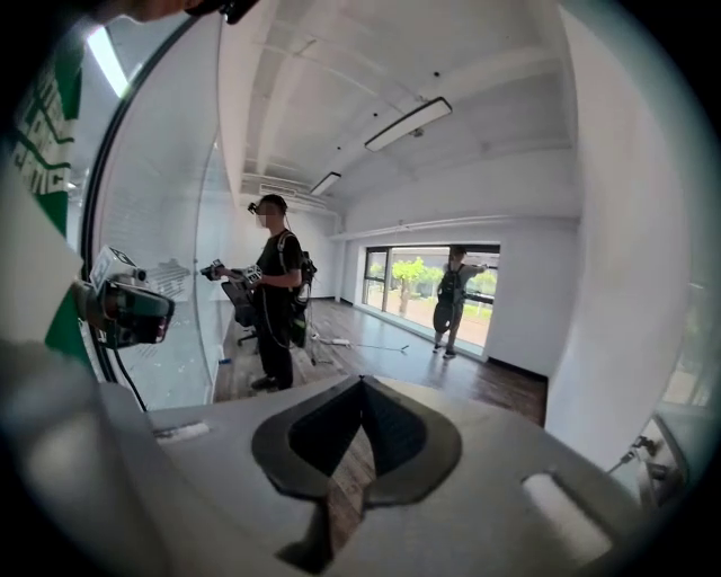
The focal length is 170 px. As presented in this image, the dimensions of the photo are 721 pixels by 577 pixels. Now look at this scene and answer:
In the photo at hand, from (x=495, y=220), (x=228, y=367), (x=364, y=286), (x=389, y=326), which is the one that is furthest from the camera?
(x=364, y=286)

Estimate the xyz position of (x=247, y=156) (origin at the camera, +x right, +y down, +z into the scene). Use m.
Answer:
(-2.578, -2.982, 2.797)

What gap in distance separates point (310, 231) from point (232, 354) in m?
4.04

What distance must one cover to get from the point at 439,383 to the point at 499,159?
3.25 metres

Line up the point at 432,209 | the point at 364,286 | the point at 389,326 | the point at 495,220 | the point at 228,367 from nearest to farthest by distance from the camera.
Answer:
the point at 228,367, the point at 495,220, the point at 432,209, the point at 389,326, the point at 364,286

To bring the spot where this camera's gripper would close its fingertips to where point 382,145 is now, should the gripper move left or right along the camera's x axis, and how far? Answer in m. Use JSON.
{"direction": "right", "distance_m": 0.261}

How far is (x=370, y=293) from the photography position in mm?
5001

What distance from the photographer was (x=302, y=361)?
1.99m

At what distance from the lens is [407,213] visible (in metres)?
3.34

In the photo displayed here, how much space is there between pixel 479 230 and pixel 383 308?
2873mm

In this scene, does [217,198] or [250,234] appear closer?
[217,198]

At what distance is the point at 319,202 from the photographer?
15.279 ft

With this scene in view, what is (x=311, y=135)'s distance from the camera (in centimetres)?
240.6

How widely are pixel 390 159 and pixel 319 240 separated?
315.8cm

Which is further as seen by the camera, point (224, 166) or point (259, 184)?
point (259, 184)

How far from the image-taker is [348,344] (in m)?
2.59

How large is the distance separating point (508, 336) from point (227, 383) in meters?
3.47

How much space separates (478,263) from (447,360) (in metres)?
1.66

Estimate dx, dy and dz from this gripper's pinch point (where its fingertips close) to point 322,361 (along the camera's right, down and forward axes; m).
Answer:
(-0.506, 0.854, 1.950)

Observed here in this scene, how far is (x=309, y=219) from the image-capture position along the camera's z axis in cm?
482.1

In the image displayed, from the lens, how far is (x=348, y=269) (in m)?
5.38

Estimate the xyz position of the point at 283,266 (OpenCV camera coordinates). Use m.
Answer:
(-0.482, -0.141, 0.975)

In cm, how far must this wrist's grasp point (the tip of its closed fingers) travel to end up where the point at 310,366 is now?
208.5

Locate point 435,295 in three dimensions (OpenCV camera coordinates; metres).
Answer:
(1.490, 0.122, 3.378)

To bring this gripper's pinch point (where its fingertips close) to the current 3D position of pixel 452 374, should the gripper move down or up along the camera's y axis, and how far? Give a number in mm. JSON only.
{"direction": "down", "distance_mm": 1035}

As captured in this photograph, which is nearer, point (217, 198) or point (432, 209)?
point (217, 198)

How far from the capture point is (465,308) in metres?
2.74
